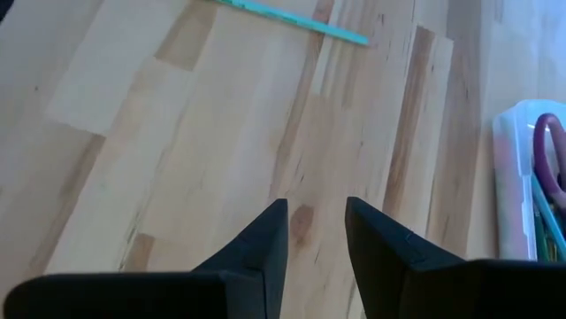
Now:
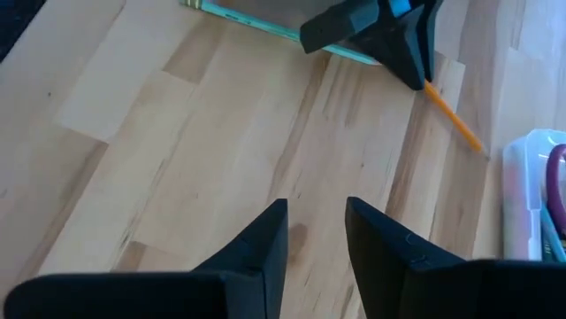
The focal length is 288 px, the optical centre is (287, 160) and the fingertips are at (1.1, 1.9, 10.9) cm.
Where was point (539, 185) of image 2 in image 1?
[528, 153]
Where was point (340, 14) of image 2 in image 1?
out of view
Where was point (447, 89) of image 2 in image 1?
[438, 64]
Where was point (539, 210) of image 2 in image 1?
[529, 176]
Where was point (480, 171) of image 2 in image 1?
[472, 142]
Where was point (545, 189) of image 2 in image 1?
[533, 157]
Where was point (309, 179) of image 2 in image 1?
[311, 161]
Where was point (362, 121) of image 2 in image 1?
[358, 101]
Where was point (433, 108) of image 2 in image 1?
[426, 84]
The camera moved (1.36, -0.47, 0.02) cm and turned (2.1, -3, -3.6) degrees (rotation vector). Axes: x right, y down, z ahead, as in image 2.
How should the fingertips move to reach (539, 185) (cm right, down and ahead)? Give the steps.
Match in image 1: (528, 153)
Lens distortion: small
Without the rotation = (528, 153) rotated by (-2.1, 3, 3.6) degrees = (555, 180)
Disparity in x = 555 - 539 = 16 px
Pixels from centre = 555 - 287 = 268 px
Depth = (focal length * move right - pixels from centre * move ahead) / disparity = (288 * 1.36 - 268 * 0.02) / 16 = (391.68 - 5.36) / 16 = 386.32 / 16 = 24.1 cm
Right of the camera: about 21.3 cm
Down from the camera: about 2.1 cm
Offset = (right, down, depth) - fingertips = (21.3, 2.1, 24.1) - (1.1, 1.9, 10.9) = (20.2, 0.2, 13.2) cm
Between the fingers? no
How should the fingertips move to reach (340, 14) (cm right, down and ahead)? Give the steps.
Match in image 1: out of view, so can't triangulate
Depth: about 21.0 cm
Right of the camera = (x - centre x) * depth / focal length = (340 - 287) * 21.0 / 288 = 3.9 cm
Down from the camera = (y - centre y) * depth / focal length = (14 - 160) * 21.0 / 288 = -10.6 cm
Offset = (right, down, depth) - fingertips = (3.9, -10.6, 21.0) - (1.1, 1.9, 10.9) = (2.8, -12.5, 10.1) cm
Between the fingers? no
